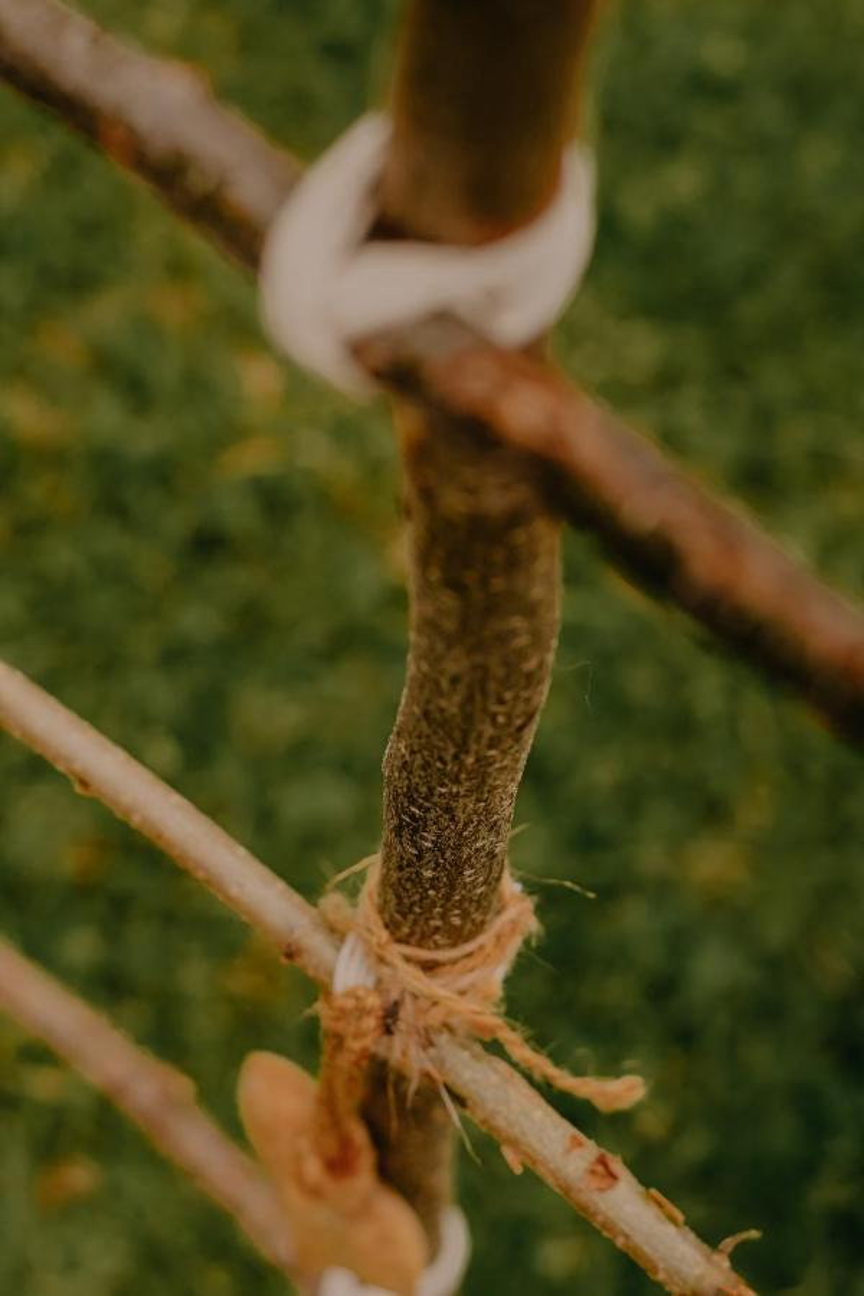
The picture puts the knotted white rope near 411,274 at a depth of 0.306 meters.
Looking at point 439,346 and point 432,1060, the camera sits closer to point 439,346.
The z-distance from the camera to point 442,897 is 0.439 meters.
